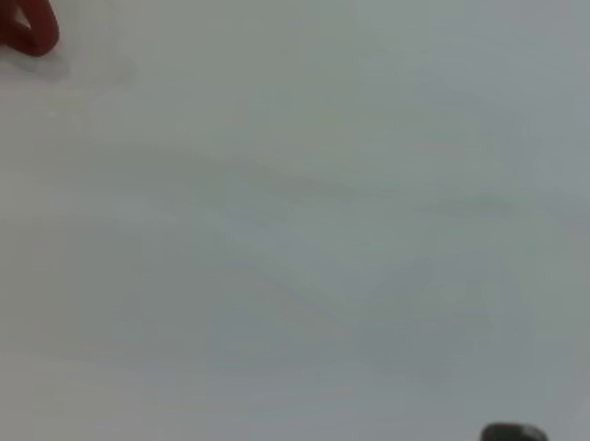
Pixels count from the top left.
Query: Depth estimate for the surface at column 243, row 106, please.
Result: 56 centimeters
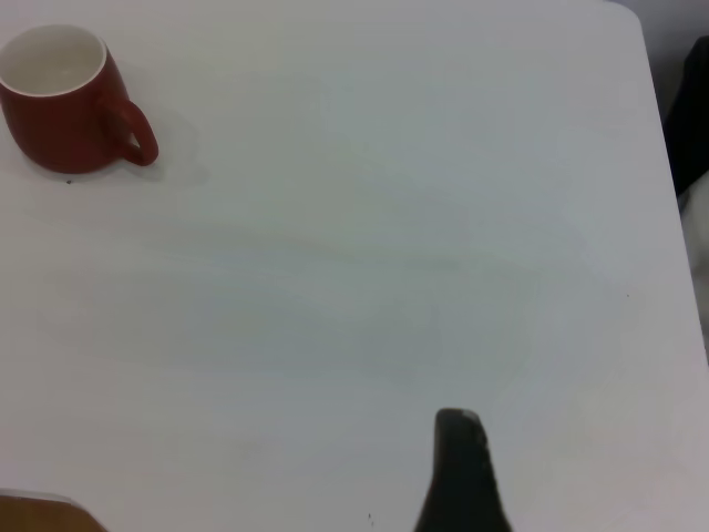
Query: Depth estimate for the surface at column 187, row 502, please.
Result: 44 centimeters
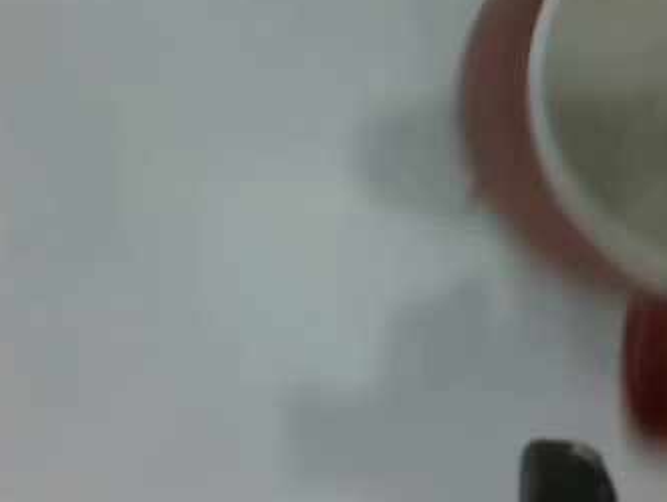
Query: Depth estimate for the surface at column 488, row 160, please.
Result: 27 centimeters
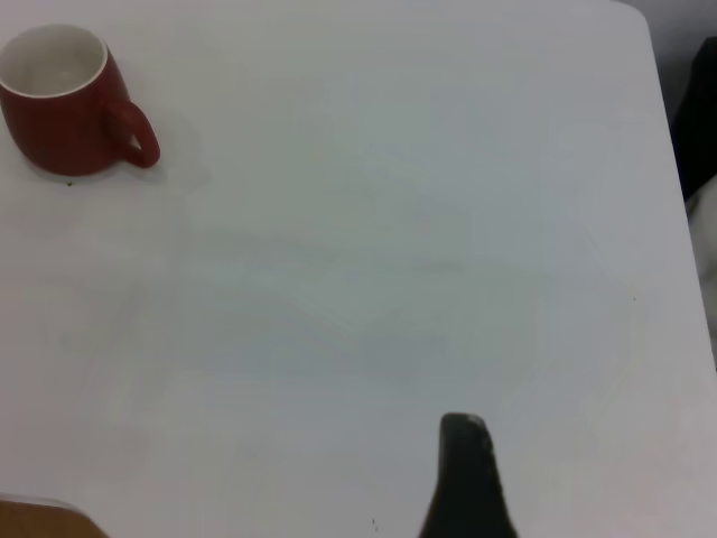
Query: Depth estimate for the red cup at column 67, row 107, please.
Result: 49 centimeters
